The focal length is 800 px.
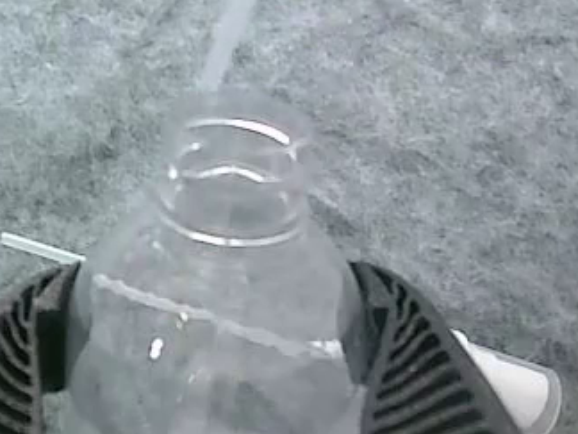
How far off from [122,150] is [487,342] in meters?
0.115

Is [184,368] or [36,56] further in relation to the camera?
[36,56]

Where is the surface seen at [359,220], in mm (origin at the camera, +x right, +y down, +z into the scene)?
(20, 1, 233)

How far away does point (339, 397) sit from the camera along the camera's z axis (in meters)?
0.129

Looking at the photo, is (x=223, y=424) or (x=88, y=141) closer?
(x=223, y=424)

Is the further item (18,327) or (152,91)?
(152,91)

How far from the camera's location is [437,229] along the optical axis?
0.239 meters

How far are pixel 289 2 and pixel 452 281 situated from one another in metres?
0.103

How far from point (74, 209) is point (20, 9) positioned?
6.7cm

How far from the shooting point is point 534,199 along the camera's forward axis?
0.828ft

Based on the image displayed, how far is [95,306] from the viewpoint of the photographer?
4.94 inches

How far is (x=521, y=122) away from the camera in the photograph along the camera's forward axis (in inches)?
10.34

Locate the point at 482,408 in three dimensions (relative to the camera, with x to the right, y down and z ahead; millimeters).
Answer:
(23, 23, 100)

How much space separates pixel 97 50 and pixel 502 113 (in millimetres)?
130

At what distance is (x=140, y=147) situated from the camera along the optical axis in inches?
8.87

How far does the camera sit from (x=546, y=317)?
0.237 metres

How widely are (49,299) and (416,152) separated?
0.497ft

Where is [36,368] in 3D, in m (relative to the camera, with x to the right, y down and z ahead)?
(-0.034, 0.020, 0.109)

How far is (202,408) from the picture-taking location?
128mm

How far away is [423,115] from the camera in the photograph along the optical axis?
25.4 cm

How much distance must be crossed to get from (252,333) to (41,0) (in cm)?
15.2
